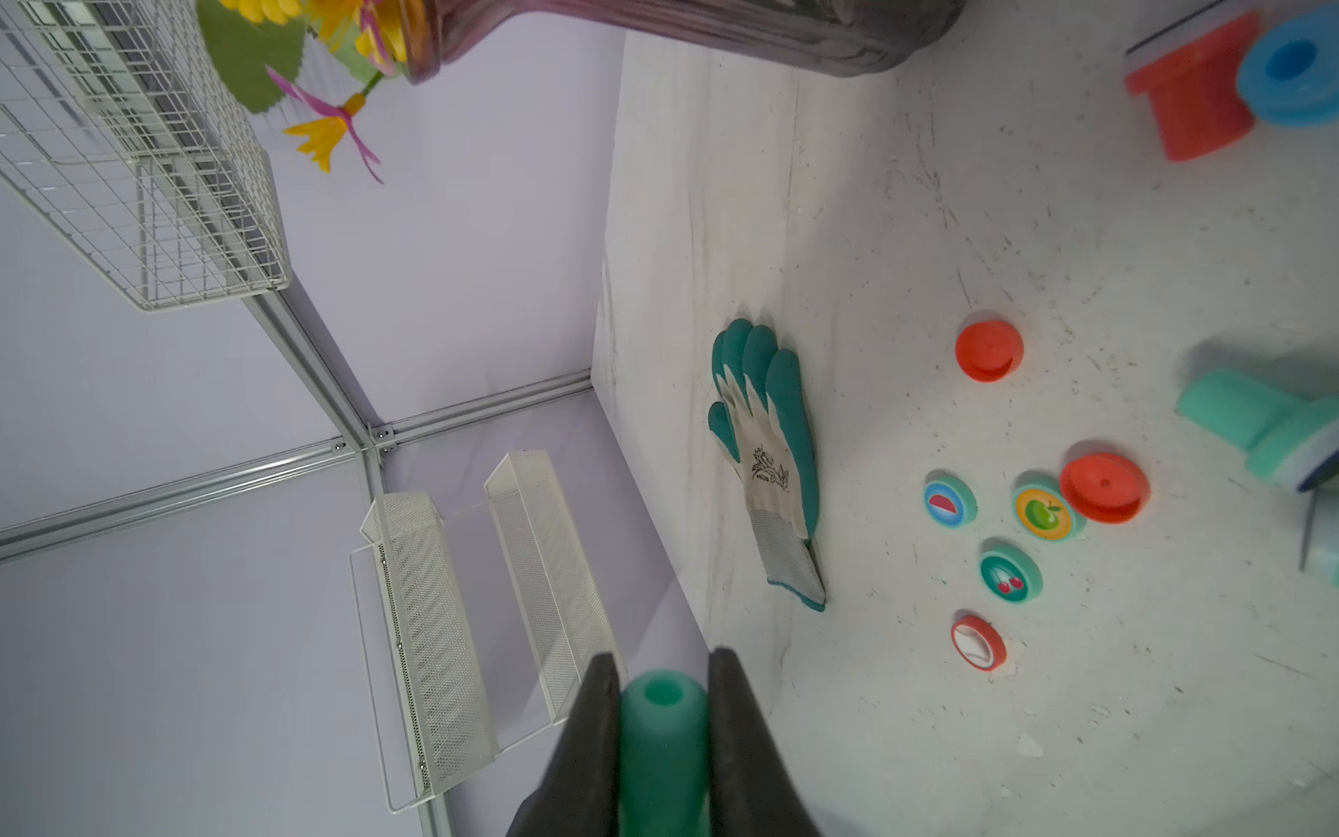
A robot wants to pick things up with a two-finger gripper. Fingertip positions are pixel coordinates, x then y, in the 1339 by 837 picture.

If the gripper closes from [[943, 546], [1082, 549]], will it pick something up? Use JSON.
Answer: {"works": false, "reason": "slips"}

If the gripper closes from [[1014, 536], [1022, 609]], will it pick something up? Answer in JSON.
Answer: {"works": true}

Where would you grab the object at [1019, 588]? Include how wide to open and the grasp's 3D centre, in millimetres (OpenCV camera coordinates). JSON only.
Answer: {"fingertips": [[973, 591], [1066, 558]], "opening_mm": 58, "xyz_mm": [179, 79, 237]}

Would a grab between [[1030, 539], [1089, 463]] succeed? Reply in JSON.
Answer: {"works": false, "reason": "slips"}

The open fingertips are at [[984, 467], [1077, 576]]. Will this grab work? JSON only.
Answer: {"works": false, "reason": "slips"}

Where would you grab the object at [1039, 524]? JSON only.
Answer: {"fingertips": [[1040, 433], [1088, 564]]}

